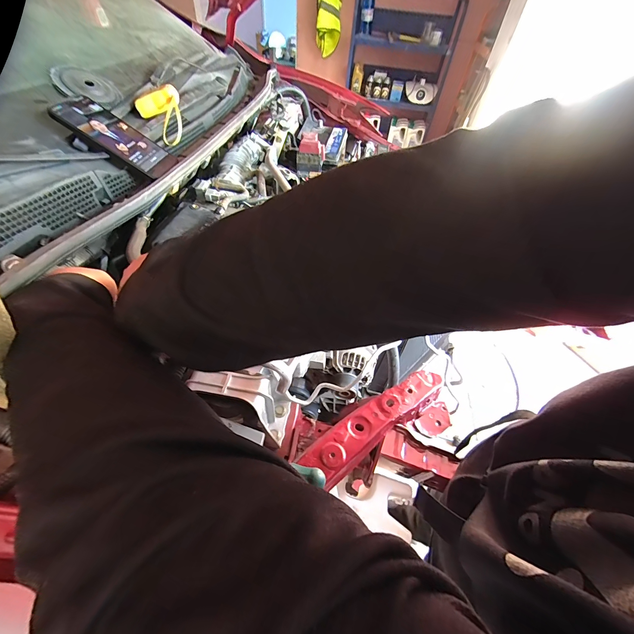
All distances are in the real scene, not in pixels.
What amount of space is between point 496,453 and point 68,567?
344 mm

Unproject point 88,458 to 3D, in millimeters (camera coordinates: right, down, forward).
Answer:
(-101, 62, 129)

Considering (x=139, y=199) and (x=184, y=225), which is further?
(x=184, y=225)

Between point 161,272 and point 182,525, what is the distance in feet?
0.526

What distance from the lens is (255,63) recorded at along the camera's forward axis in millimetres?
1084

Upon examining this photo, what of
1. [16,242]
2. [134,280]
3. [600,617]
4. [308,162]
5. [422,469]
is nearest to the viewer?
[600,617]

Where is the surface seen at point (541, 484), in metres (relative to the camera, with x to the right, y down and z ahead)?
(0.169, 0.126, 0.220)

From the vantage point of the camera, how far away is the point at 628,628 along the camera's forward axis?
0.350 feet

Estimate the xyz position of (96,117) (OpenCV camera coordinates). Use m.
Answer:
(-0.341, -0.309, 0.455)

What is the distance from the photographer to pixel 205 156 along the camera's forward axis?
0.550 metres

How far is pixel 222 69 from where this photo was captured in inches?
32.47

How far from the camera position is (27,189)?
1.279ft

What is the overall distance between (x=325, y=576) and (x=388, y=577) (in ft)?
0.075

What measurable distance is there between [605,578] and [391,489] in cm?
49.9

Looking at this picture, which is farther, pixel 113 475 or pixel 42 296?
pixel 42 296

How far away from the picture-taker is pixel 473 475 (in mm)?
348

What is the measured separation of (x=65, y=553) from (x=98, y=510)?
0.047 feet

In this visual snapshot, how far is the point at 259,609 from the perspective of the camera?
0.084m

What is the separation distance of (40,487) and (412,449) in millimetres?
609

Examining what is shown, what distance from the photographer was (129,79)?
58.3cm

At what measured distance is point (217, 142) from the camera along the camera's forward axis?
576 millimetres

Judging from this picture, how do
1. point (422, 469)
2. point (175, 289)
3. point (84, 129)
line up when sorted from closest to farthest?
point (175, 289) → point (84, 129) → point (422, 469)

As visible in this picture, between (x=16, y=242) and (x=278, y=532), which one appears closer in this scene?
(x=278, y=532)
